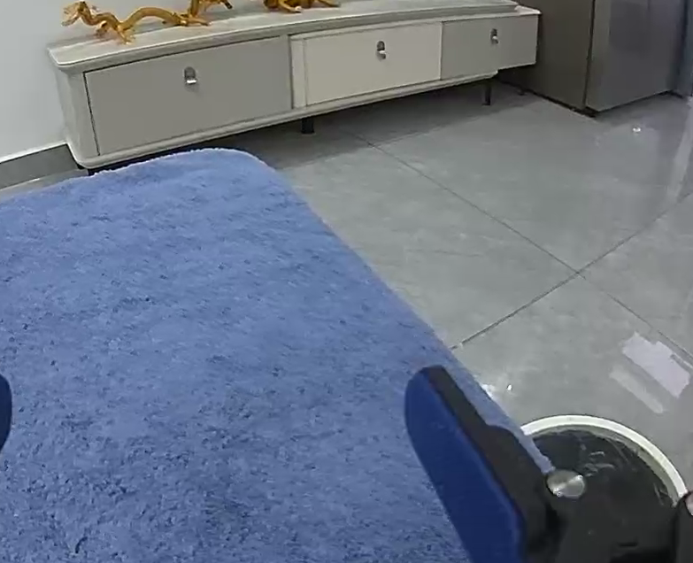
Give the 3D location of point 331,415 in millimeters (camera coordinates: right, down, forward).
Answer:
(-6, 68, 273)

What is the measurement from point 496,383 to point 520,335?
5.73 inches

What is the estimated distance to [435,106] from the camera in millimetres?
2019

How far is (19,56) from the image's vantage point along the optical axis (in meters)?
1.239

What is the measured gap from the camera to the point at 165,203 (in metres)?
0.430

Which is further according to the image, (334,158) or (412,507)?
(334,158)

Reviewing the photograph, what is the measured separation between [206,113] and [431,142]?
753 mm

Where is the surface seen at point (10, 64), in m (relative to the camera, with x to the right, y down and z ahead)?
(-0.934, -0.616, 1.234)

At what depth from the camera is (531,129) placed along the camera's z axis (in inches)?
74.40

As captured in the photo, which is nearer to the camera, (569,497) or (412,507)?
(569,497)

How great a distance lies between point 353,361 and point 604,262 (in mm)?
1122

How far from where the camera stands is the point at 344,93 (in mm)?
1629

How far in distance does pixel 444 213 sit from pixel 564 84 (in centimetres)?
113.2

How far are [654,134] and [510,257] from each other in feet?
4.251

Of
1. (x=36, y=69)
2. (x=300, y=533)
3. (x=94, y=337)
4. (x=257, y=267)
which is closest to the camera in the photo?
(x=300, y=533)

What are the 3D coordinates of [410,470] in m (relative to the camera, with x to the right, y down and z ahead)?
(0.033, 0.089, 0.248)

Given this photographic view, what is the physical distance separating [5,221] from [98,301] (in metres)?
0.158

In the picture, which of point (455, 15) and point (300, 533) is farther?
point (455, 15)

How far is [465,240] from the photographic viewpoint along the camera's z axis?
128.0cm

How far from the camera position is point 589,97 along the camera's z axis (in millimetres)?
1993

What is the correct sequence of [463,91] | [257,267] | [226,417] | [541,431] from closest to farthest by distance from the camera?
[226,417] → [257,267] → [541,431] → [463,91]

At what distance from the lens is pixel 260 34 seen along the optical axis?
1364 millimetres

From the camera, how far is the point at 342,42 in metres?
1.531
